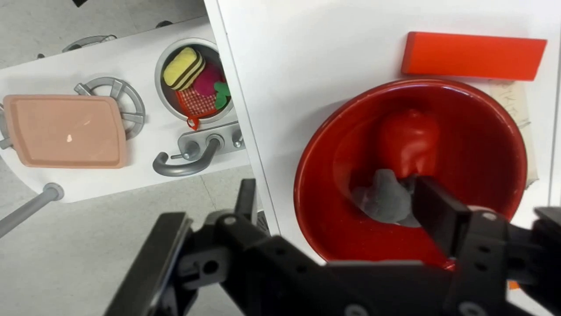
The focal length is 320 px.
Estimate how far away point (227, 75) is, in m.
0.24
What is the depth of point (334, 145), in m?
0.26
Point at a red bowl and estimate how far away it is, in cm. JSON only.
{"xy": [477, 145], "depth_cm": 23.3}
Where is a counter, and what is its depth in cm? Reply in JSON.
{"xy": [280, 74], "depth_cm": 24.6}
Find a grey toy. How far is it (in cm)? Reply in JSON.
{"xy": [387, 199], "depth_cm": 23.9}
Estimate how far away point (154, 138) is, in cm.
65.7
